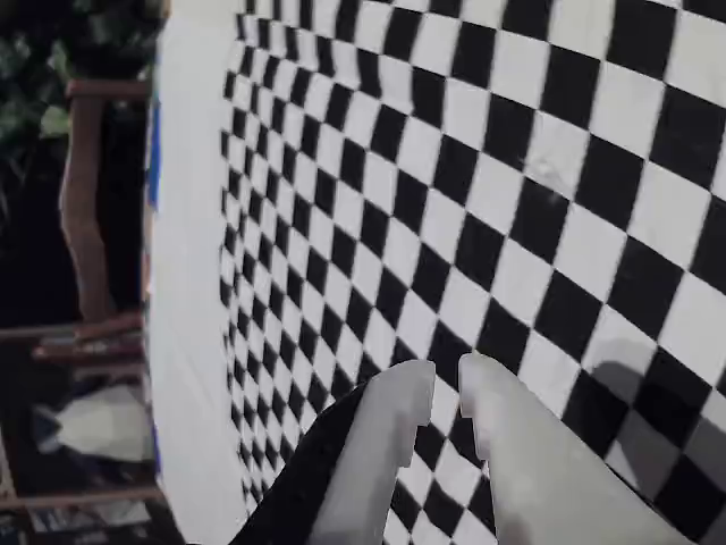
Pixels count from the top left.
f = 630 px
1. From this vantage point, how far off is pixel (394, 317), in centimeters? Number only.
24.7
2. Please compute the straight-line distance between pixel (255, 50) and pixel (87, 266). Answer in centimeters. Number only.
59.1
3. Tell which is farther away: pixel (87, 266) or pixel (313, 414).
pixel (87, 266)
